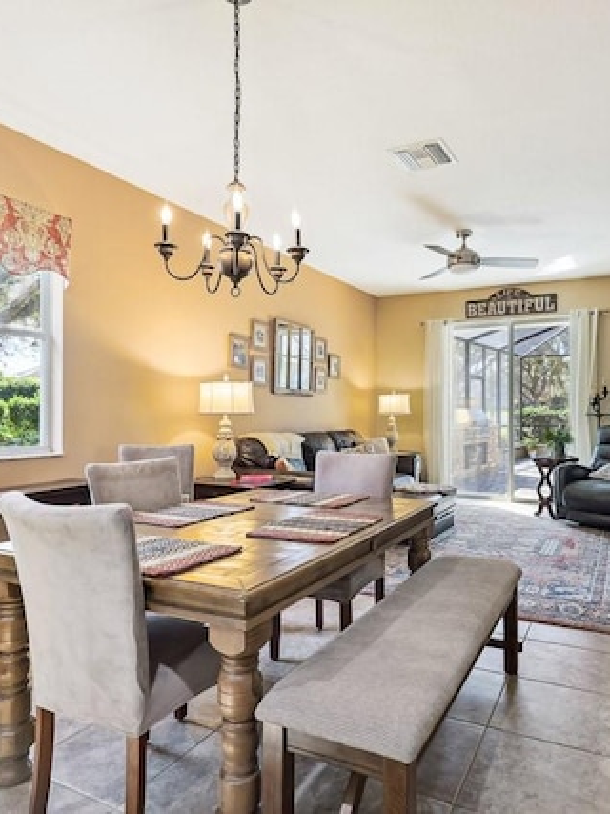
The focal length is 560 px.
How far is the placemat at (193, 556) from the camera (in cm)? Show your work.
Opposite edges: (136, 550), (241, 550)
Actual size: about 31.4 cm
Apparent size = 241 - 136 = 105 px
Depth = focal length * actual size / apparent size = 560 * 31.4 / 105 = 167.5 cm
